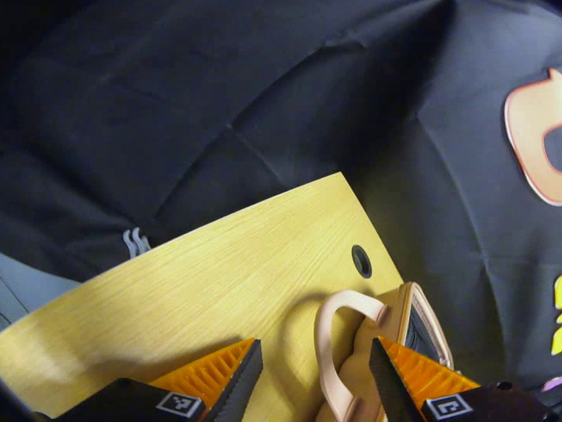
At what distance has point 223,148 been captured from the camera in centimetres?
47.6

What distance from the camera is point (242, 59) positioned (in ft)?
0.982

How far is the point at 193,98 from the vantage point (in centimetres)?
33.6

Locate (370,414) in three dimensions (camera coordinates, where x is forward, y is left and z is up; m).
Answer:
(0.091, -0.047, -0.137)

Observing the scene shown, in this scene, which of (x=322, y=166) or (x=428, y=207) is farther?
(x=322, y=166)

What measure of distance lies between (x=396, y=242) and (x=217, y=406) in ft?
1.451

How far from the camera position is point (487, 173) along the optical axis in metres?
0.309

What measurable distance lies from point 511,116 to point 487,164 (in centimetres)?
12.5

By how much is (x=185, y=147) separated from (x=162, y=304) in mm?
374

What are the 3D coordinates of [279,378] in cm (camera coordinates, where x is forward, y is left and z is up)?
(12.0, 0.7, -11.6)

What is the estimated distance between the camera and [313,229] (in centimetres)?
24.4

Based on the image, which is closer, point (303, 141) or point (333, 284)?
point (333, 284)

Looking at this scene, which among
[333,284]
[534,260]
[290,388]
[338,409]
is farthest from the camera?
[534,260]

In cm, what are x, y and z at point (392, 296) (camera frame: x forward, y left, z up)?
(21.2, -10.9, -9.6)

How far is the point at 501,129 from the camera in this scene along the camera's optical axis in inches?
10.79

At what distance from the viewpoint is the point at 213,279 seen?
5.15 inches

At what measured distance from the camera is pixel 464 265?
0.363 m

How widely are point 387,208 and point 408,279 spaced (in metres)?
0.174

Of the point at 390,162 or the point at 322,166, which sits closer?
the point at 390,162

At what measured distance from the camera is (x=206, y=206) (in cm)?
52.5

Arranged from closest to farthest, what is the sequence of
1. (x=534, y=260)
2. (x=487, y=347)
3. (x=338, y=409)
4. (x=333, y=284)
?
(x=338, y=409), (x=333, y=284), (x=534, y=260), (x=487, y=347)

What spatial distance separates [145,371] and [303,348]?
114 millimetres

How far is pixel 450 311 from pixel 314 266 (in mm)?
415
